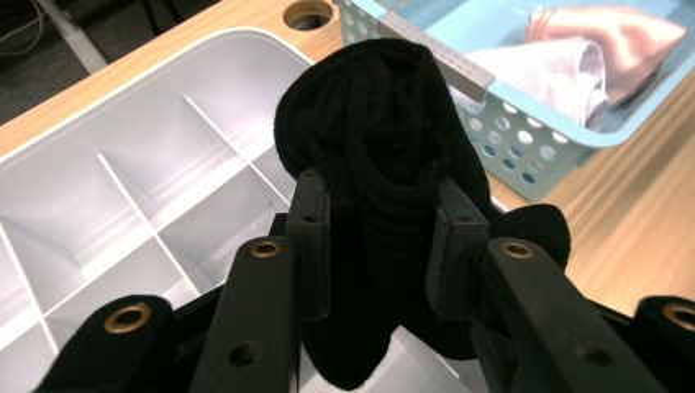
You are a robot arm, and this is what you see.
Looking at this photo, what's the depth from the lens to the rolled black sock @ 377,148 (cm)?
8.7 cm

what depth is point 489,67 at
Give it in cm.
24.1 cm

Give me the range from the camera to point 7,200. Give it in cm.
19.3 cm

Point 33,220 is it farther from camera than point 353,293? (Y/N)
Y

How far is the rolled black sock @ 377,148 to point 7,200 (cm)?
22.1 cm

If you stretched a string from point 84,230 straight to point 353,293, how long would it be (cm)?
22.6 cm

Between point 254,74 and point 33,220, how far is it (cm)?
16.1 cm

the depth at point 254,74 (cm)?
24.5 cm

